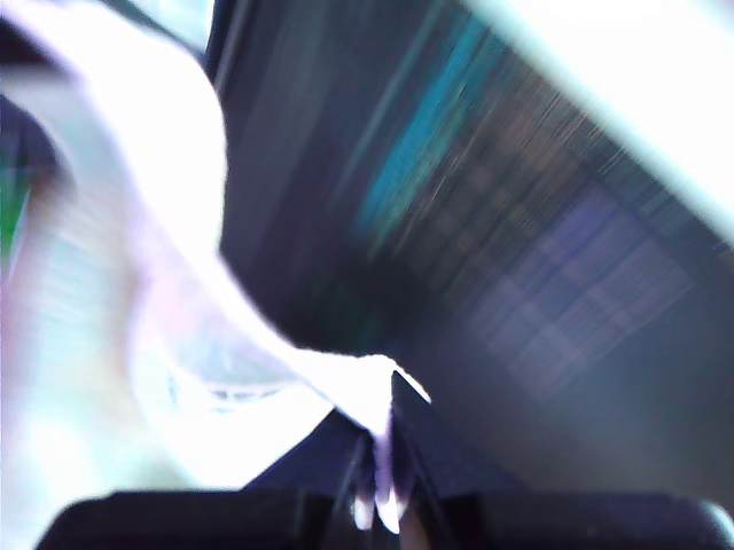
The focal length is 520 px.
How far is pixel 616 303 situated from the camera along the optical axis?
211 mm

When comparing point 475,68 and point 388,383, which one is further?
point 475,68

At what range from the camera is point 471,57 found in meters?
0.222

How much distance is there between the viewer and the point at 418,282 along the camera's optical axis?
0.285 metres

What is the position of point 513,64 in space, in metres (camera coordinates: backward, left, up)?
(-0.212, -0.056, 0.087)

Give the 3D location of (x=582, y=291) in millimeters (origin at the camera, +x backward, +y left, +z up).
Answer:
(-219, -87, -6)

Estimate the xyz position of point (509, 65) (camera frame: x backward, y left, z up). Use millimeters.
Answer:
(-213, -55, 87)

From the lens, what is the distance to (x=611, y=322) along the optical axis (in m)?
0.214

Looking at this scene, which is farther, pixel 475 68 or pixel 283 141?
pixel 283 141

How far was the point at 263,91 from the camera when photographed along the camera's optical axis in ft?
1.081

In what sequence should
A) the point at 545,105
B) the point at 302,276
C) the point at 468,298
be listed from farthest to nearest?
the point at 302,276
the point at 468,298
the point at 545,105

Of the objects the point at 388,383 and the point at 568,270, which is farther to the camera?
the point at 568,270

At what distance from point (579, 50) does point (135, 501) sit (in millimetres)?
205

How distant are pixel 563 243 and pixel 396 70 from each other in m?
0.113

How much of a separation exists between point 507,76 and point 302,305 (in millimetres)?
217

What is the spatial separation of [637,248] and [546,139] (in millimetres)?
56

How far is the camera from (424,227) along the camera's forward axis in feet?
0.878

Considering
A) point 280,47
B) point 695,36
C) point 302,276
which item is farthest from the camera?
point 302,276

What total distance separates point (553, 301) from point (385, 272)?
102 millimetres

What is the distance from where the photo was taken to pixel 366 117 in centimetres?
27.1

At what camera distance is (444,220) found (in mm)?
257

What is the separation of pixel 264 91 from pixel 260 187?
0.213 feet

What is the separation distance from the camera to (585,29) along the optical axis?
7.63 inches
